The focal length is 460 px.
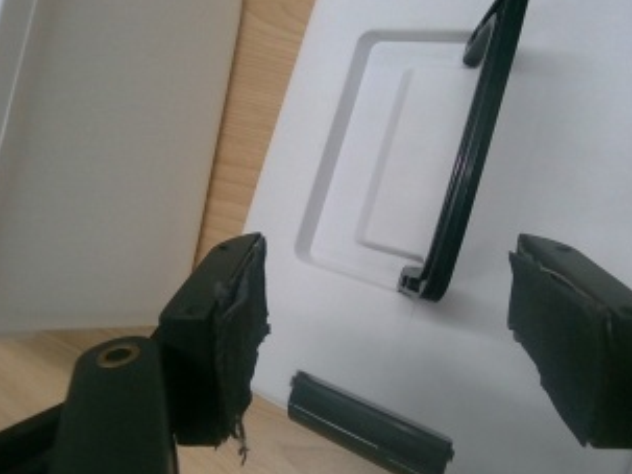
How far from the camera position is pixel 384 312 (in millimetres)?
178

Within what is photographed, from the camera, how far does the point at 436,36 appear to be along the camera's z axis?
19.0cm

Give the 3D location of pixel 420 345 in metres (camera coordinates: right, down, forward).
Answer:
(0.040, 0.041, 0.169)

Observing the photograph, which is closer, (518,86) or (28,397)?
(518,86)

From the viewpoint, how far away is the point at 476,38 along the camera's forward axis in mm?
165

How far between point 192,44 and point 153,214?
0.306 feet

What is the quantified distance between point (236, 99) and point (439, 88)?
0.14m

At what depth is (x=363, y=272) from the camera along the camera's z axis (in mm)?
189

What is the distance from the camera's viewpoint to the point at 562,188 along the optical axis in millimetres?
154

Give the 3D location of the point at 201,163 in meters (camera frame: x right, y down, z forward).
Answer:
(-0.065, -0.042, 0.264)

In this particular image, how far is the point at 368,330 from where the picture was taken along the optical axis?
180 millimetres

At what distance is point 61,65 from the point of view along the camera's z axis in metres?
0.19

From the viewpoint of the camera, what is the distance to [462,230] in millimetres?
134

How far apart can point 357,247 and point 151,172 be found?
0.374 ft

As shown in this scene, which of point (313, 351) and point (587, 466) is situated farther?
point (313, 351)

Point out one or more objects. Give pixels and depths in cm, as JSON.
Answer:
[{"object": "black latch", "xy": [368, 429], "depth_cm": 17.2}]
